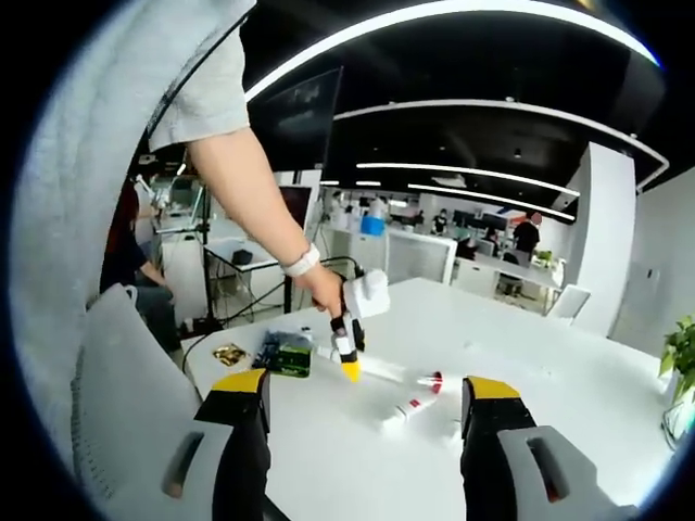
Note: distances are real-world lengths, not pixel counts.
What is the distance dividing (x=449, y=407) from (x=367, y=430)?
0.156 meters

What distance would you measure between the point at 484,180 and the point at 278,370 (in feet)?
18.872

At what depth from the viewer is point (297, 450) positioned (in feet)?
0.742

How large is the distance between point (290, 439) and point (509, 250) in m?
4.045

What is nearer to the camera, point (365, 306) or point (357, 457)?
point (357, 457)

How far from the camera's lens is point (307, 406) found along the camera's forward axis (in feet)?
1.025

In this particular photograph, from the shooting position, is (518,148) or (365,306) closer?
(365,306)

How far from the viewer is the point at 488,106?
1.993m

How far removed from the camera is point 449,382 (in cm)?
36.3

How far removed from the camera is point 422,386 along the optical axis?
393 mm

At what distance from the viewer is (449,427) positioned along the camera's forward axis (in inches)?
11.34

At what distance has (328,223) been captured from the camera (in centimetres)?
377.1

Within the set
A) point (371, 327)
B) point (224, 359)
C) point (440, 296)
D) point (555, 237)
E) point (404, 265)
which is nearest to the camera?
point (224, 359)

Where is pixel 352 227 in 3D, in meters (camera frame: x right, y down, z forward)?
(-0.137, -0.662, 3.335)

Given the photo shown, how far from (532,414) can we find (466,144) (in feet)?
13.597

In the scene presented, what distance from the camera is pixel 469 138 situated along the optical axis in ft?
9.809

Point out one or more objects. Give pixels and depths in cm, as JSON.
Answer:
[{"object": "green packet", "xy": [283, 356], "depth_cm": 42.4}]

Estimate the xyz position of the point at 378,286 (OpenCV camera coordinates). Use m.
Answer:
(0.026, 0.021, 0.353)
